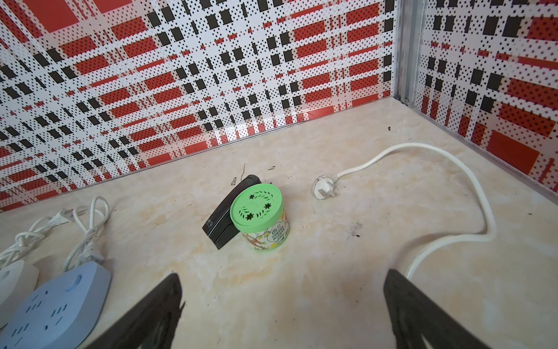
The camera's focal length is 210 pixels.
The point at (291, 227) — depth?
11.0in
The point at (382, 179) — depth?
11.7in
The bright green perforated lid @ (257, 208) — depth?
10.0in
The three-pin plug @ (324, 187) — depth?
11.3in
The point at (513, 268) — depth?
7.2in
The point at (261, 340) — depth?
7.7in
